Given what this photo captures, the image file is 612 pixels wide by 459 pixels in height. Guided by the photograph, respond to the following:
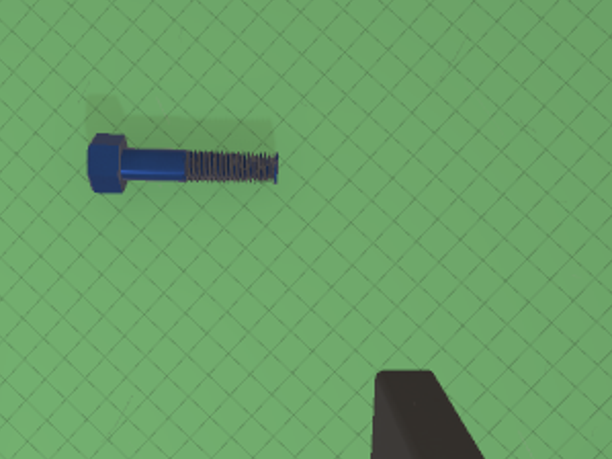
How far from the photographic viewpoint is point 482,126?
1.030ft

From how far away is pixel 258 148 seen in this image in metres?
0.312

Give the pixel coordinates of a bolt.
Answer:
(168, 164)

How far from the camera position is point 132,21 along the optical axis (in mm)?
313

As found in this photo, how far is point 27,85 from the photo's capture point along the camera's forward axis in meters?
0.312

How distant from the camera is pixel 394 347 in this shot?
31.0 cm

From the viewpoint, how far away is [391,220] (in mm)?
312
